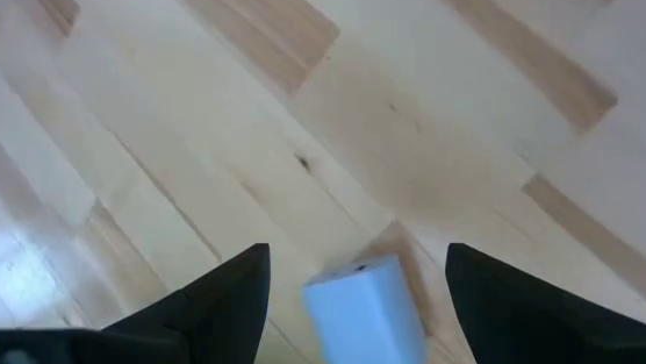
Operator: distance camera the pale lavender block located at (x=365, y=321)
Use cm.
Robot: roughly 15 cm
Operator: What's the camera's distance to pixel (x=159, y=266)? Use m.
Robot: roughly 0.23 m
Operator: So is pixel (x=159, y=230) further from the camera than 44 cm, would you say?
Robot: no
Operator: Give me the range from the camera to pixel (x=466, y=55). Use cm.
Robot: roughly 15 cm
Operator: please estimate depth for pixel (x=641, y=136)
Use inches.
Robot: roughly 5 in
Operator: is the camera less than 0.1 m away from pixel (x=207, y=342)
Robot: yes
